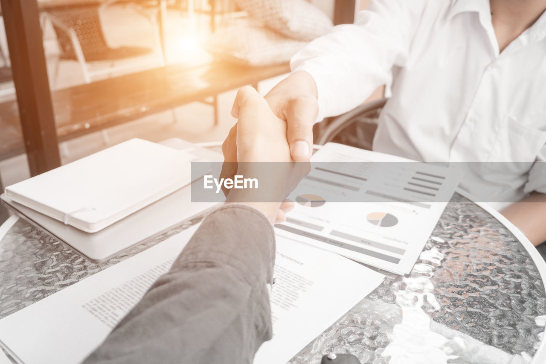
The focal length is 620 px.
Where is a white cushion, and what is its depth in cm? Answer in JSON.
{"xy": [253, 46], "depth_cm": 162.0}
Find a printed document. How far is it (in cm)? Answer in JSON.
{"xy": [370, 205], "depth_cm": 80.7}
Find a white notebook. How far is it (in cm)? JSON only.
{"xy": [105, 184], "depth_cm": 76.2}
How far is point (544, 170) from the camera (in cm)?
97.0
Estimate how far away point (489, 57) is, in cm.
101.4
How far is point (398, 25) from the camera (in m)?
1.06
